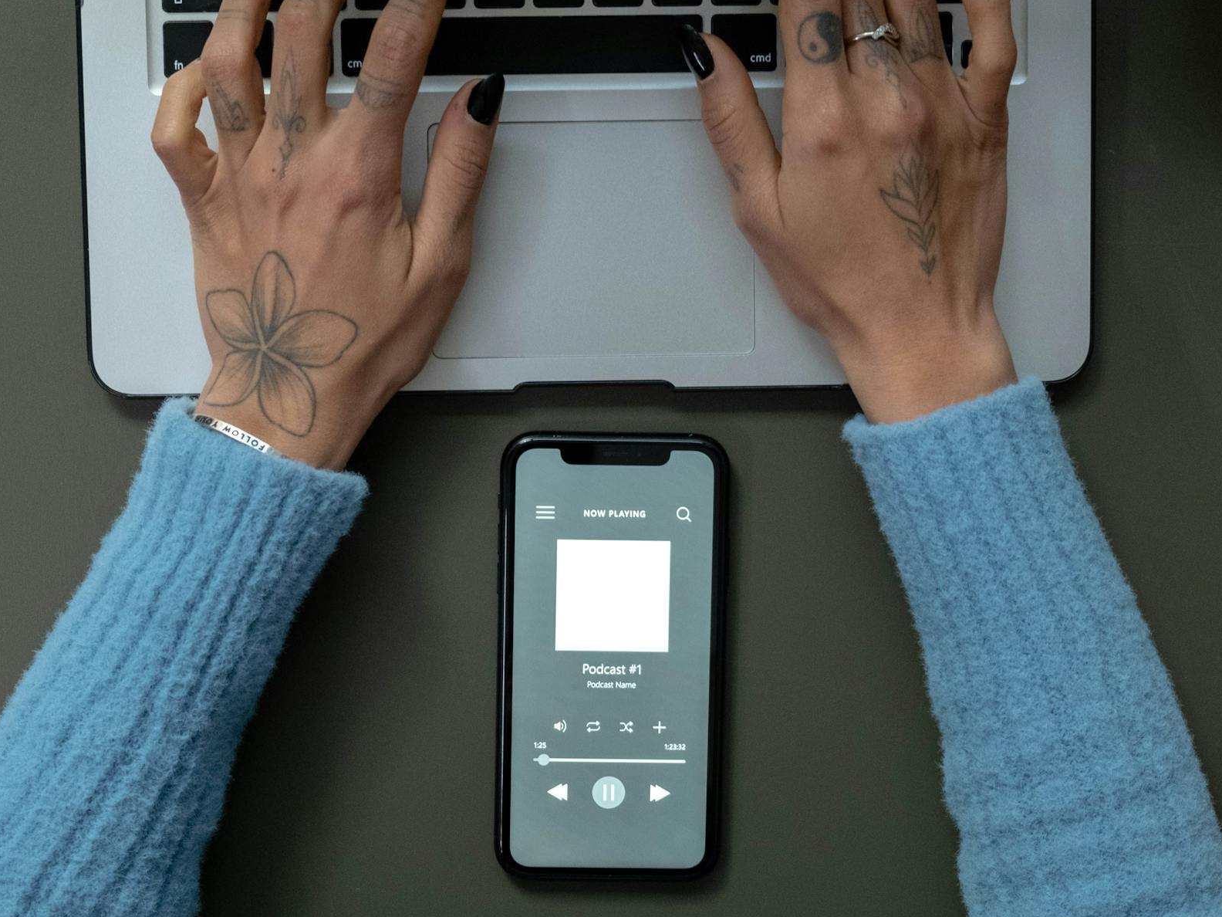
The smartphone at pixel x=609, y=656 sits 46 cm from the camera.
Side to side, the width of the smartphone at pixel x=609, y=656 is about 7 cm.
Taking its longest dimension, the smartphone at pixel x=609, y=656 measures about 14 cm.
